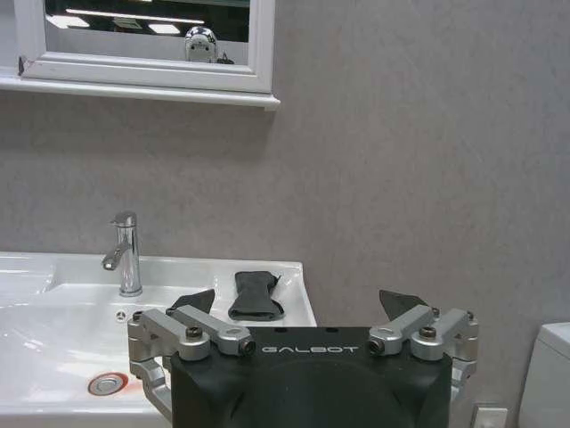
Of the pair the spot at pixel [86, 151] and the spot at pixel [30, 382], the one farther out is the spot at pixel [86, 151].
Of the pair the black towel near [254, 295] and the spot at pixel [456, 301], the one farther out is the spot at pixel [456, 301].
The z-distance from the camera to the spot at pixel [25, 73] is 625mm.
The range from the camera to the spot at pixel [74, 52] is 662mm.
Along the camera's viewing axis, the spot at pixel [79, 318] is 707mm out.
